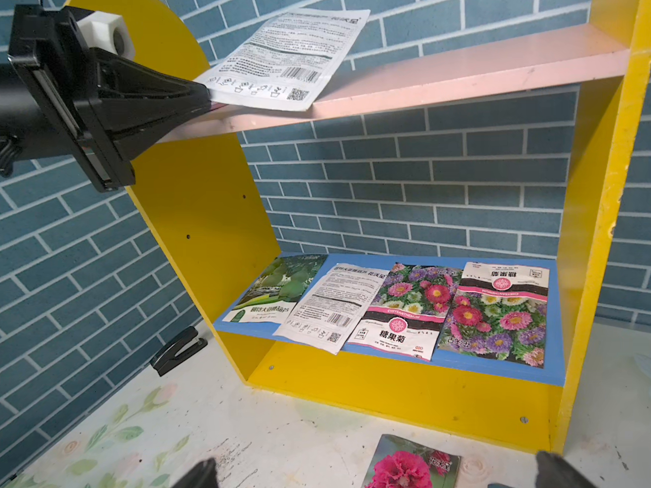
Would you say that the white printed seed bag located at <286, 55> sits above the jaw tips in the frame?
Yes.
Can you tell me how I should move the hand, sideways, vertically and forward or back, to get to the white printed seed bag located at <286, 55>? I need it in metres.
Left: 0.079 m; up: 0.124 m; forward: 0.297 m.
